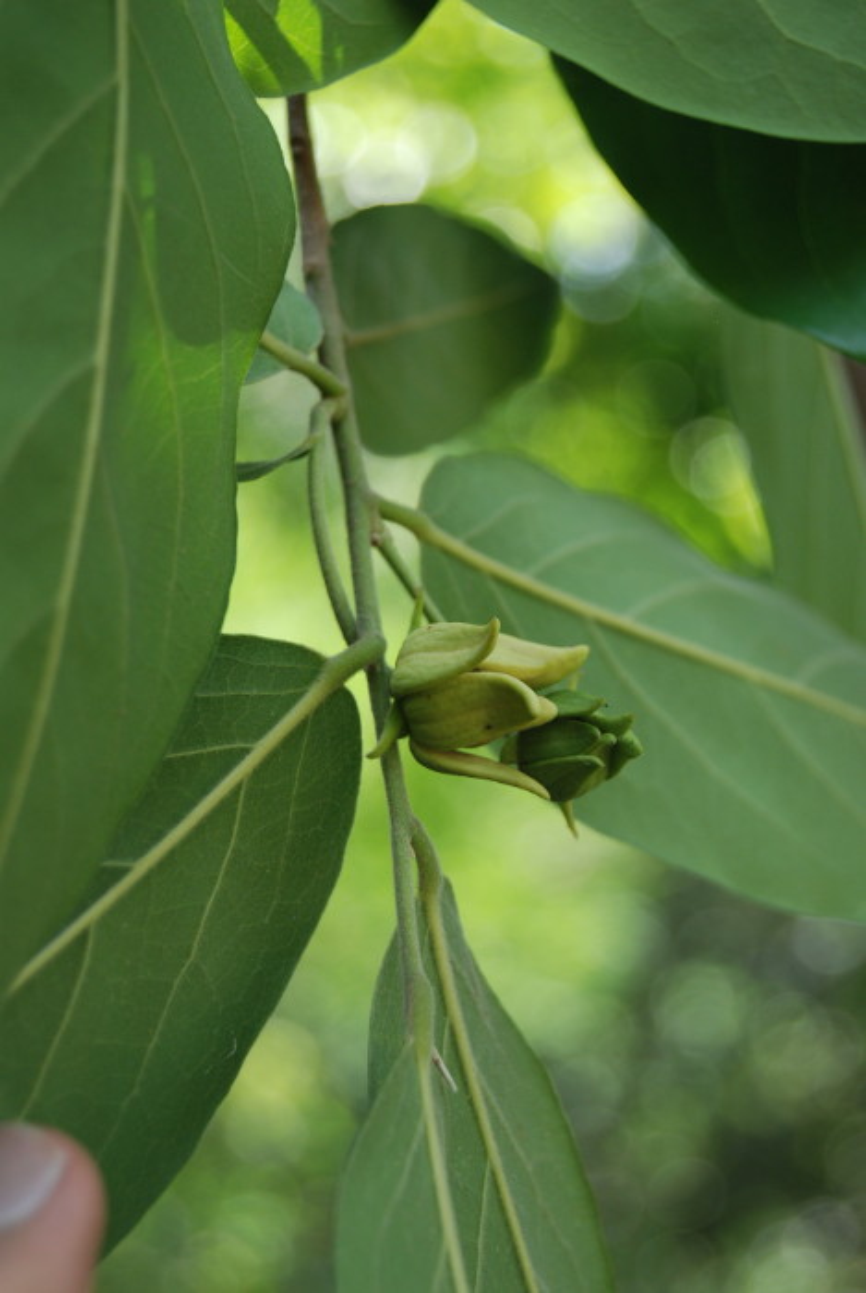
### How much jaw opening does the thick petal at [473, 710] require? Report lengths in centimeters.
1.0 cm

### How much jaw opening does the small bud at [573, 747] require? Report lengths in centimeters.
1.5 cm

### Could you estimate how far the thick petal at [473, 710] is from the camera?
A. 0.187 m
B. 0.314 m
B

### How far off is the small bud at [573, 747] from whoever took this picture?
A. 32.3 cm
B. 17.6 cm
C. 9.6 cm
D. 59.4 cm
A

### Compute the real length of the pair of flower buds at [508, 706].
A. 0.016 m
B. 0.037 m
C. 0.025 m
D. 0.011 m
B

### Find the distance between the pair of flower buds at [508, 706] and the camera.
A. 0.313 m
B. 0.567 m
A

